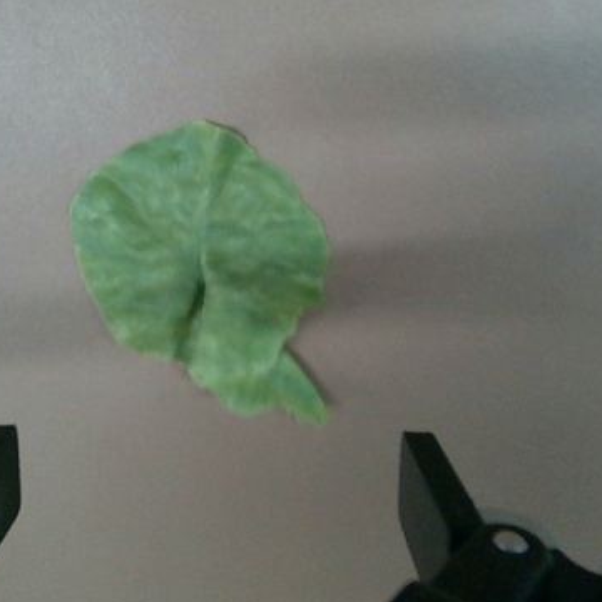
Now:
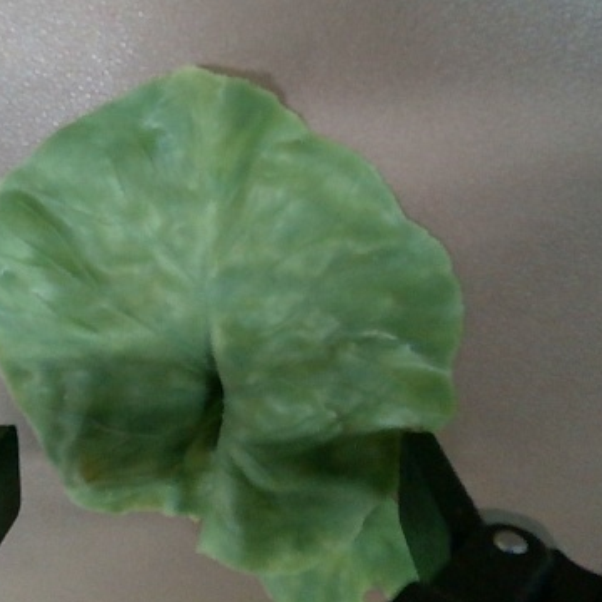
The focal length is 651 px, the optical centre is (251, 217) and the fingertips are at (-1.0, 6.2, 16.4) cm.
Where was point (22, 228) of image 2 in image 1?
[106, 195]
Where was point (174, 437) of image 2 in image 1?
[176, 311]
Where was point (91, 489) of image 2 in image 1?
[130, 334]
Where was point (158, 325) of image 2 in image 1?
[173, 249]
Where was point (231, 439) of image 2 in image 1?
[206, 308]
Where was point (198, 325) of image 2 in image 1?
[194, 250]
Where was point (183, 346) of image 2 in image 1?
[185, 261]
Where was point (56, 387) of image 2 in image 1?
[115, 280]
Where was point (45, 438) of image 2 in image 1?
[104, 311]
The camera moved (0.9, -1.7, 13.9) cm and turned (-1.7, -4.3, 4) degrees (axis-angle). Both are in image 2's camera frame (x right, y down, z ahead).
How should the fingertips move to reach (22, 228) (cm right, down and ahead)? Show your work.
Match in image 1: (106, 195)
Lens distortion: small
Without the rotation = (106, 195) rotated by (1.7, 4.3, -4) degrees = (155, 184)
Disparity in x = 155 - 22 = 133 px
Pixels from centre = 155 - 251 = -96 px
Depth = (focal length * move right - pixels from centre * move ahead) / disparity = (651 * 0.9 - (-96) * 13.9) / 133 = (585.9 - (-1334.4)) / 133 = 1920.3 / 133 = 14.4 cm
Right of the camera = (x - centre x) * depth / focal length = (22 - 251) * 14.4 / 651 = -5.1 cm
Down from the camera = (y - centre y) * depth / focal length = (228 - 217) * 14.4 / 651 = 0.2 cm
From the fingertips = (right, down, depth) - fingertips = (-5.1, 0.2, 14.4) - (-1.0, 6.2, 16.4) = (-4.1, -6.0, -2.0) cm
If I closed now, would that point be between the fingertips? no
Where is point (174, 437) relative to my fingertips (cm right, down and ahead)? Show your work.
Match in image 1: (176, 311)
Lens distortion: small
Without the rotation = (176, 311) rotated by (1.7, 4.3, -4) degrees = (231, 294)
Disparity in y = 294 - 437 = -143 px
Pixels from centre = 294 - 217 = 77 px
Depth = (focal length * move down - pixels from centre * move ahead) / disparity = (651 * (-1.7) - 77 * 13.9) / (-143) = (-1106.7 - 1070.3) / (-143) = -2177 / (-143) = 15.2 cm
Right of the camera = (x - centre x) * depth / focal length = (174 - 251) * 15.2 / 651 = -1.8 cm
Down from the camera = (y - centre y) * depth / focal length = (437 - 217) * 15.2 / 651 = 5.1 cm
From the fingertips = (right, down, depth) - fingertips = (-1.8, 5.1, 15.2) - (-1.0, 6.2, 16.4) = (-0.8, -1.1, -1.2) cm
If I closed now, would that point be between the fingertips? maybe
